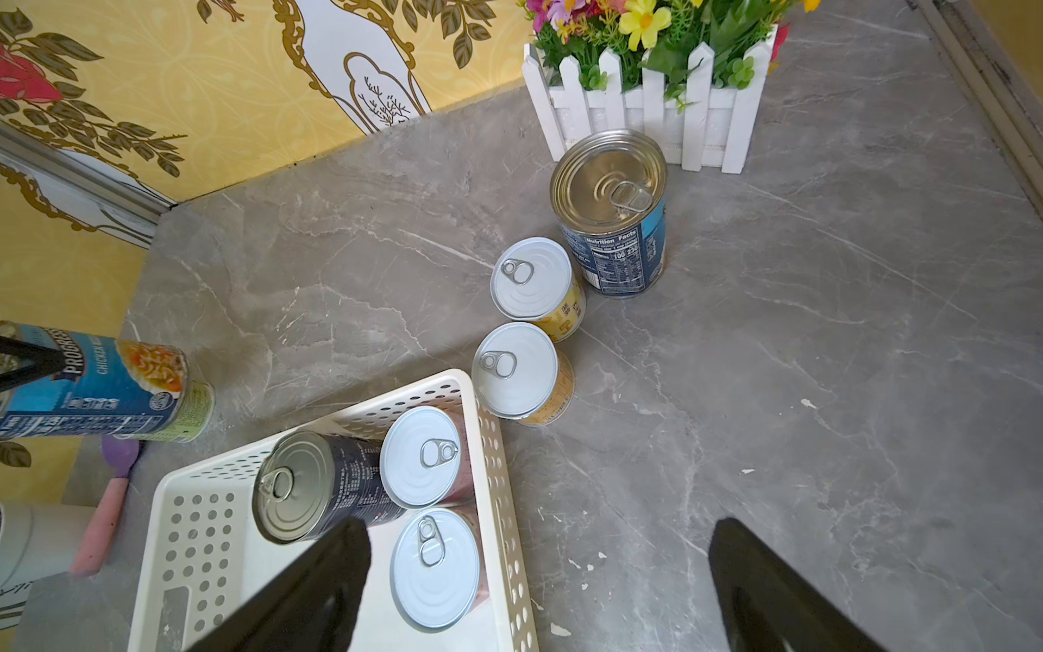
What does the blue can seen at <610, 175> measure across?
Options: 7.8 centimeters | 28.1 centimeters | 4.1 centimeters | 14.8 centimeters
7.8 centimeters
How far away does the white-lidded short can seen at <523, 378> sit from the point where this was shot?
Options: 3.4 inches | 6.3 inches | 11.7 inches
11.7 inches
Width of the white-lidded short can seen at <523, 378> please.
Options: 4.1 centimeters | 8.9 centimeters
8.9 centimeters
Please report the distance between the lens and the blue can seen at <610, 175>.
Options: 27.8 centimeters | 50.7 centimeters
27.8 centimeters
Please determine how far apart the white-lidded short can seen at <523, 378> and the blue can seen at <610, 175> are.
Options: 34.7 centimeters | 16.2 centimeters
16.2 centimeters
